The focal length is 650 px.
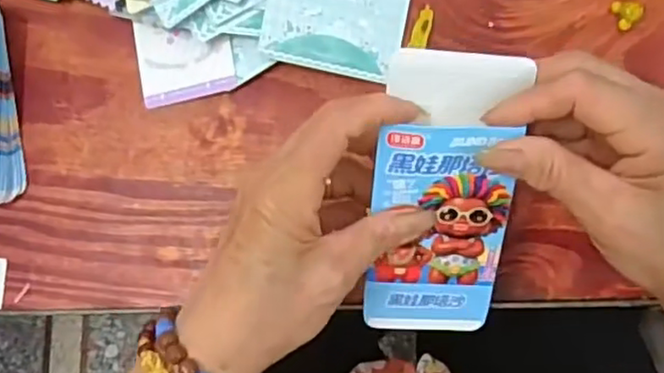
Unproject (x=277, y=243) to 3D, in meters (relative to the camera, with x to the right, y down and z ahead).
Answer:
(-0.022, 0.023, 0.269)

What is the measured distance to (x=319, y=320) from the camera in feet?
0.930

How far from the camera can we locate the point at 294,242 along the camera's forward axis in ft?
0.891

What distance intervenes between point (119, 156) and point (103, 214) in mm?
39

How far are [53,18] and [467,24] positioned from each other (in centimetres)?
27.2

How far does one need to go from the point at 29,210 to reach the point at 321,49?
8.47 inches

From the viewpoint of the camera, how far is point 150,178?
16.42 inches

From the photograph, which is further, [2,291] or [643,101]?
[2,291]

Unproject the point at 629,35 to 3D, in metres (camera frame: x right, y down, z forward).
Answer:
(0.182, -0.092, 0.395)

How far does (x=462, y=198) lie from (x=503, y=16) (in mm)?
156

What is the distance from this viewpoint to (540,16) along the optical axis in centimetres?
40.0

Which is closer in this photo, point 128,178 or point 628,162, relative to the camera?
point 628,162

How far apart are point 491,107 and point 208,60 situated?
0.200 m

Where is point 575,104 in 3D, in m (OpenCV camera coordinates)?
(0.099, -0.033, 0.265)

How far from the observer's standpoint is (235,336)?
27.8 centimetres

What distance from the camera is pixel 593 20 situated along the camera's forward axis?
39.8cm

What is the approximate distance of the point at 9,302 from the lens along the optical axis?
1.364 feet

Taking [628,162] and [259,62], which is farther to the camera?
[259,62]

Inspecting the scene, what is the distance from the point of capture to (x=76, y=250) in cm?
41.7

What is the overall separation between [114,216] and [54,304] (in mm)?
68

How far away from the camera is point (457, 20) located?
0.407 m
